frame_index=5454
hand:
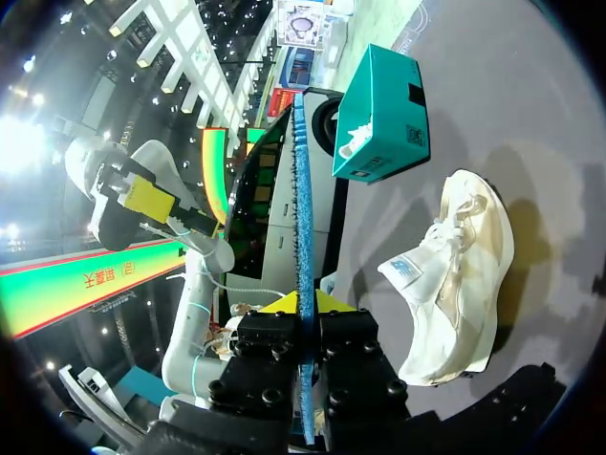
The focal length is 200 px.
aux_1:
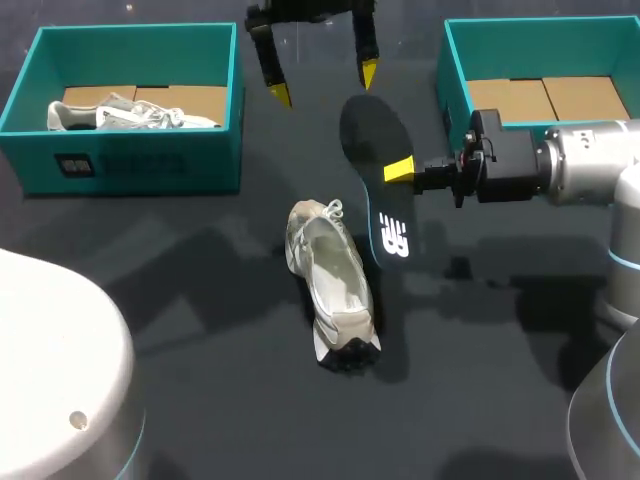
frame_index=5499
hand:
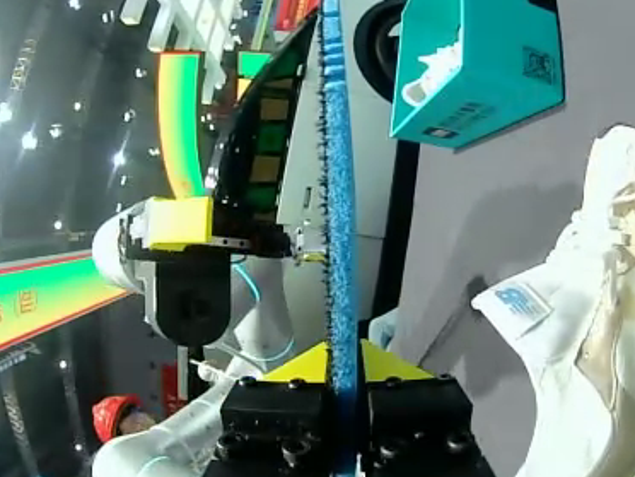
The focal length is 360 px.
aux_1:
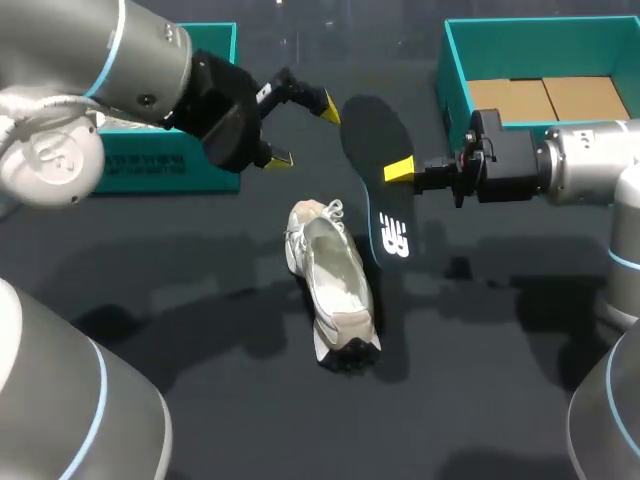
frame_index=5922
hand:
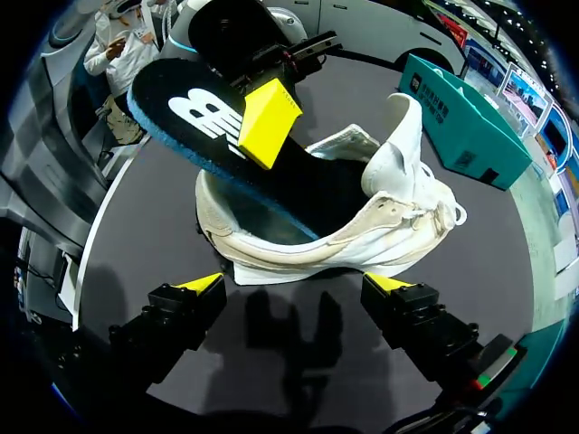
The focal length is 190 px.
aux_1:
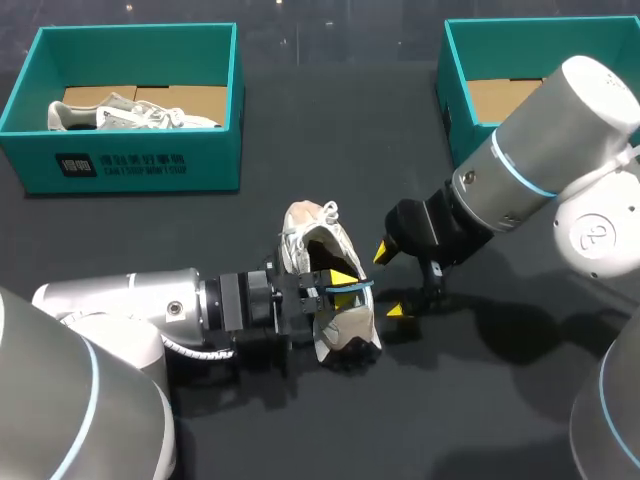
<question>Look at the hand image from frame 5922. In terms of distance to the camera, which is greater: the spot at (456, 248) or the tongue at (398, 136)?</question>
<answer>the spot at (456, 248)</answer>
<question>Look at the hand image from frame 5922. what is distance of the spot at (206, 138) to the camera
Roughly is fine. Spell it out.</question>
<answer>six centimetres</answer>
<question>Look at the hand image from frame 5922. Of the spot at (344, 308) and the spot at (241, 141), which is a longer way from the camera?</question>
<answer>the spot at (344, 308)</answer>
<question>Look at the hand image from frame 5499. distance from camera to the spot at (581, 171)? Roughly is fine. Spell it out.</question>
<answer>thirty centimetres</answer>
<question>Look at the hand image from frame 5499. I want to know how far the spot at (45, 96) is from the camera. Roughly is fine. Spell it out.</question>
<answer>four hundred twenty-three centimetres</answer>
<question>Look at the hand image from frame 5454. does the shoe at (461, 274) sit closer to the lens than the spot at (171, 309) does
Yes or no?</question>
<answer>yes</answer>
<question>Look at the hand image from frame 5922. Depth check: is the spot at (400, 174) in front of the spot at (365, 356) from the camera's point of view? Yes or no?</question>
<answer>yes</answer>
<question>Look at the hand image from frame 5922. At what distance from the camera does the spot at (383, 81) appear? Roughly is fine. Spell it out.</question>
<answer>forty-nine centimetres</answer>
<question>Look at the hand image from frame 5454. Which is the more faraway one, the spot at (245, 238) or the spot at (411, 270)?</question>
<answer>the spot at (245, 238)</answer>
